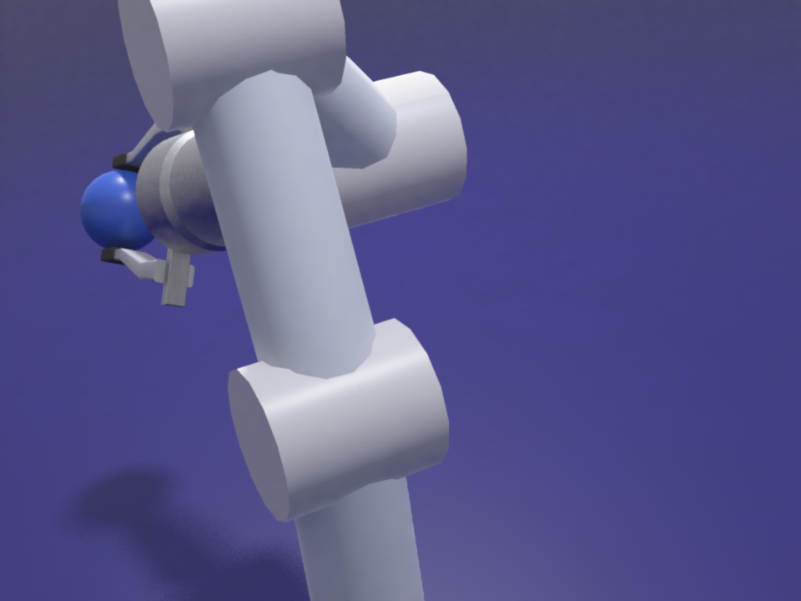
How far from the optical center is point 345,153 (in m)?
0.449

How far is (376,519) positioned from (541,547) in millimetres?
201

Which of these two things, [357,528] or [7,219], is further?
[7,219]

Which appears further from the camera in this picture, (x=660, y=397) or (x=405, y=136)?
(x=660, y=397)

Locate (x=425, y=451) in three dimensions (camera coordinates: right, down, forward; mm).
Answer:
(9, 55, 410)

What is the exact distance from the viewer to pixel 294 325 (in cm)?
39.4

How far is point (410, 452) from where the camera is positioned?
407 millimetres

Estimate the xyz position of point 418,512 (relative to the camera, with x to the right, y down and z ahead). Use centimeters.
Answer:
(1.0, 12.1, 63.7)

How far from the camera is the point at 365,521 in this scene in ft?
1.357

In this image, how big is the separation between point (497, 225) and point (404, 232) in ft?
0.300

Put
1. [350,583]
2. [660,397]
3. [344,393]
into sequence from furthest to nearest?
[660,397] > [350,583] > [344,393]

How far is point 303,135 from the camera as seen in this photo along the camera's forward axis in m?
0.393

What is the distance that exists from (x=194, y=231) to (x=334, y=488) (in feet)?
0.758

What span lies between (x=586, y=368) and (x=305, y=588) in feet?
0.917

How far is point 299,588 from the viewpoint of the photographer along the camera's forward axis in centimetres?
58.5

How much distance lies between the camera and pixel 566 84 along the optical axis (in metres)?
1.582

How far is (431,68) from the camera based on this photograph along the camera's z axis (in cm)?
181.6

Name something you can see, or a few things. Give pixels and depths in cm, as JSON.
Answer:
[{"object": "ball", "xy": [114, 212], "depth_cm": 68.2}]
